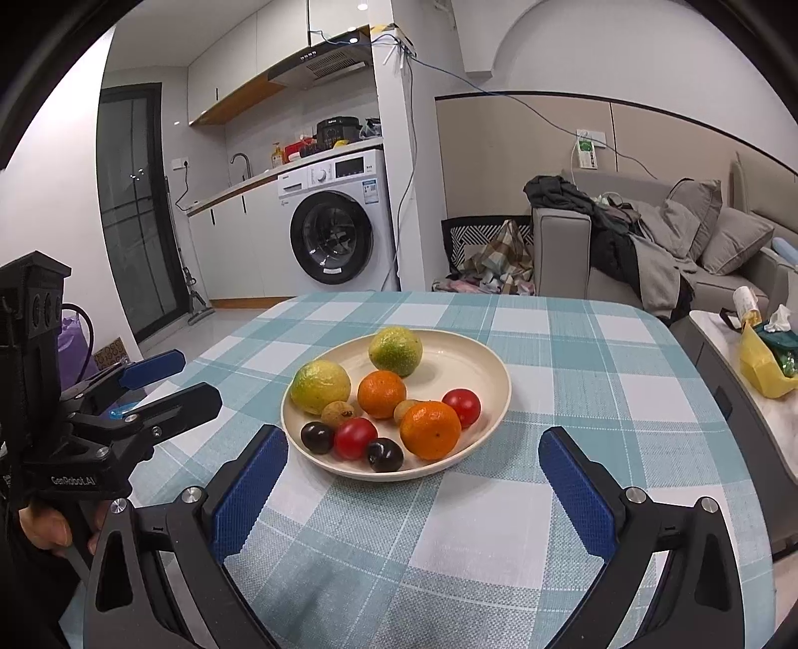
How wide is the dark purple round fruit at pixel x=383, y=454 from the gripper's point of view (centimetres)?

2.4 centimetres

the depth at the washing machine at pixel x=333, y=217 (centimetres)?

149.8 centimetres

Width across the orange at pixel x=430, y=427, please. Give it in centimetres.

4.0 centimetres

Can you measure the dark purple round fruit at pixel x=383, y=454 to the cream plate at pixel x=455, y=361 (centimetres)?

14.4 centimetres

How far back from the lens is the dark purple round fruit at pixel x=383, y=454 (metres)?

0.189 metres

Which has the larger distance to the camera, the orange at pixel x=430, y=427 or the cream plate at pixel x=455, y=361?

the cream plate

